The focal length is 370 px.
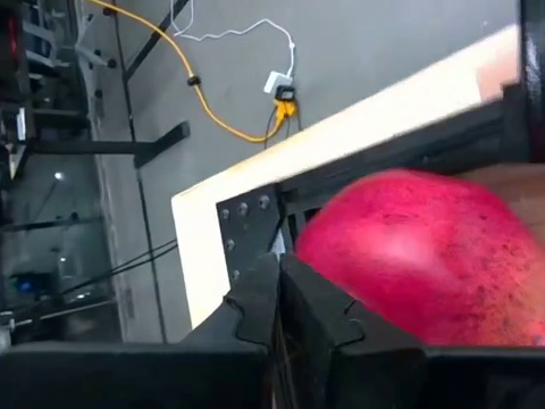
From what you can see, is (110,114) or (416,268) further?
(110,114)

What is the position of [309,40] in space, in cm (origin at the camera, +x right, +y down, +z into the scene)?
(12.4, -56.3, 127.3)

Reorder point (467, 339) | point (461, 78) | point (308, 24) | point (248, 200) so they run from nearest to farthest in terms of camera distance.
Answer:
point (467, 339)
point (461, 78)
point (248, 200)
point (308, 24)

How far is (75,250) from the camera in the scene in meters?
3.041

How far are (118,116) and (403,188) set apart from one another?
2.848m

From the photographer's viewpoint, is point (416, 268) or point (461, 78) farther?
point (461, 78)

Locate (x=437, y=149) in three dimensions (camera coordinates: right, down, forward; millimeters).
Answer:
(62, -21, 143)

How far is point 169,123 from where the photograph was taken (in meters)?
2.095

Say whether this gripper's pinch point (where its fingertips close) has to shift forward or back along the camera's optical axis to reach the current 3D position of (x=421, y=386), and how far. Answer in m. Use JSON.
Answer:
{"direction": "back", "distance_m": 0.073}

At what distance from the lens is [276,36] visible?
4.564ft

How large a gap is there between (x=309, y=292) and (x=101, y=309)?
10.220 feet

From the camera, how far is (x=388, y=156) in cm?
15.8

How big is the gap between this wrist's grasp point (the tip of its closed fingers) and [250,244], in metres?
0.113

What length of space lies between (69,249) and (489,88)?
3.455 m

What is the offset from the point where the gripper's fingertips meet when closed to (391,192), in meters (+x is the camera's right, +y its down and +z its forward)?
(0.037, -0.024, 0.017)

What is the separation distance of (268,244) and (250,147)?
138.5 centimetres

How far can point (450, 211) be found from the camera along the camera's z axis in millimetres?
116

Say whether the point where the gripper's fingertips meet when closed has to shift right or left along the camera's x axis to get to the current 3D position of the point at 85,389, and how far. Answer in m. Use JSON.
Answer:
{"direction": "left", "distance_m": 0.021}

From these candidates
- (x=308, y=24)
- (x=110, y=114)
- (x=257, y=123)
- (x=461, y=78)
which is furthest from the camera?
(x=110, y=114)

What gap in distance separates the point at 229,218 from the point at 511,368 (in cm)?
20.5

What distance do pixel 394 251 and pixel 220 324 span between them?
2.60 inches

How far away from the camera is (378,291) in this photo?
0.359 feet

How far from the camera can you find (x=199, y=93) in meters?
1.828

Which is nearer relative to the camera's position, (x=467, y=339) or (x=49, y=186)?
(x=467, y=339)

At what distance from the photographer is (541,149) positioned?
109 millimetres

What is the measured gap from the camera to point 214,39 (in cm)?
171.1

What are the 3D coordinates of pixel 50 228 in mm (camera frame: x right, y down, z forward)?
(-1890, 208, 2999)
